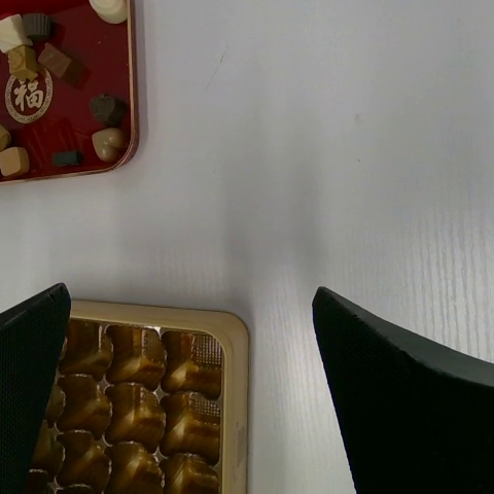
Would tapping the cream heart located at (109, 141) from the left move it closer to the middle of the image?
yes
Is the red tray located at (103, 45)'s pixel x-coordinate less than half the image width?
yes
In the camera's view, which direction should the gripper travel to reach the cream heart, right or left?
left
